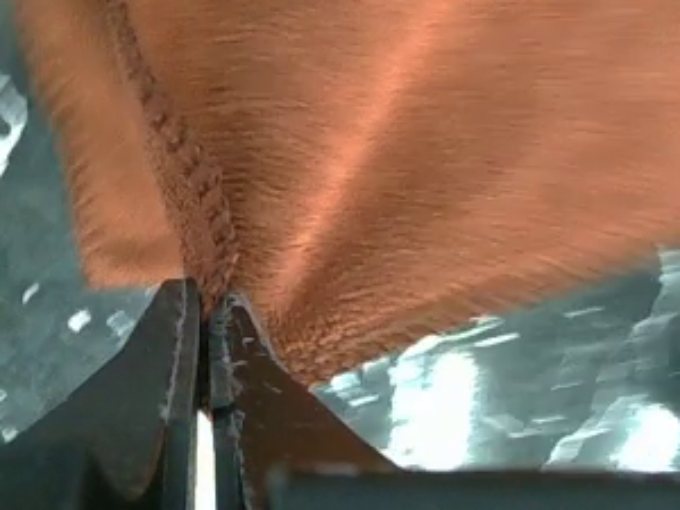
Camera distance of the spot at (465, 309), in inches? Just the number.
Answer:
10.3
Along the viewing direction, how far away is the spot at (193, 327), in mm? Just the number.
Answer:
121
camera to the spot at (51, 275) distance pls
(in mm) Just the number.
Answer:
217
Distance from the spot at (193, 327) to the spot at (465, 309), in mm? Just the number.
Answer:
150
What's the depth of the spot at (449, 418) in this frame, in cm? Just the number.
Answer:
28.3
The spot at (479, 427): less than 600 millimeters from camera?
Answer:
yes
